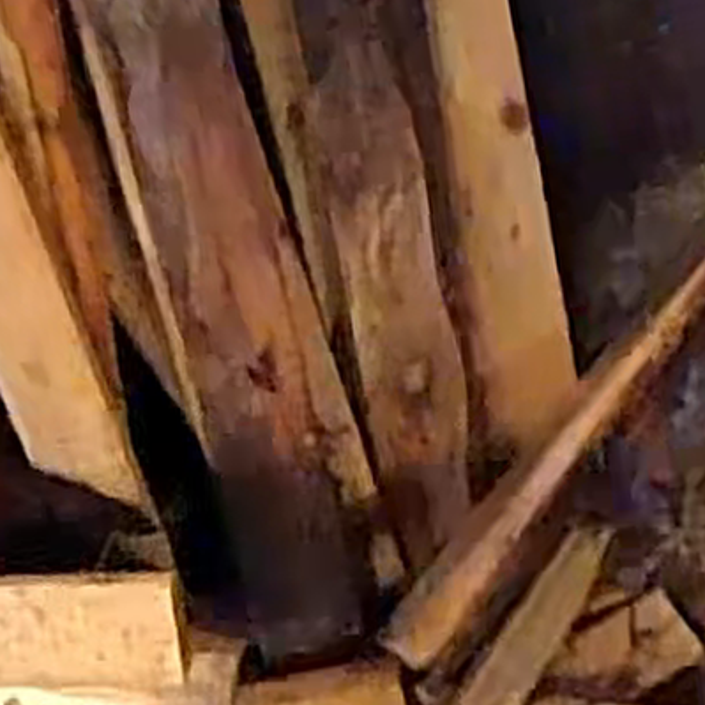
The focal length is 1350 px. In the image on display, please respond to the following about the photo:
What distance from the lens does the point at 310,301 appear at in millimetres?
648

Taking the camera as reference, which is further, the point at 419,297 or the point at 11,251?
the point at 419,297

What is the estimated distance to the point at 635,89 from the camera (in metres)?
0.853

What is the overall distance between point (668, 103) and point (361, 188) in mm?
322

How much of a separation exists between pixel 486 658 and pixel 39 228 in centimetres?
31.8

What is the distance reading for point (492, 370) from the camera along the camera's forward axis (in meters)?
0.737

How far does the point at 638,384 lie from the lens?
72.4 centimetres

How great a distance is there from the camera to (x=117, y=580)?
515 mm

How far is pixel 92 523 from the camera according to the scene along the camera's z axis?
0.592 m

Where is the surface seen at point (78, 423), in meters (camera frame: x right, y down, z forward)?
(-0.118, 0.031, 0.575)

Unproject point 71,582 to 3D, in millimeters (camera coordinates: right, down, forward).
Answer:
(-107, 87, 514)

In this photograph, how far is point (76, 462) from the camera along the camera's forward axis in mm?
582

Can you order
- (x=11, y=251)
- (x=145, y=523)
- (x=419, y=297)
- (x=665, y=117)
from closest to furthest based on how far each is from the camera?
(x=11, y=251), (x=145, y=523), (x=419, y=297), (x=665, y=117)

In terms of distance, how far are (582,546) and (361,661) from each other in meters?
0.129

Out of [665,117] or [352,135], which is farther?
[665,117]

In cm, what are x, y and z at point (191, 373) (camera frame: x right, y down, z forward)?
(-7.1, 0.9, 59.5)

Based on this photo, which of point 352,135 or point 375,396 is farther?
point 375,396

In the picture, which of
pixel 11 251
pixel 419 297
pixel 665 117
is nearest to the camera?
pixel 11 251

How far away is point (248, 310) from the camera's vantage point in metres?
0.591

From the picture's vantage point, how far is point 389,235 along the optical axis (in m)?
0.634

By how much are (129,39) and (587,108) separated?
1.309 ft

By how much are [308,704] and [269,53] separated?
308 mm

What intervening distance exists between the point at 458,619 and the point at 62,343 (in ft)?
0.790
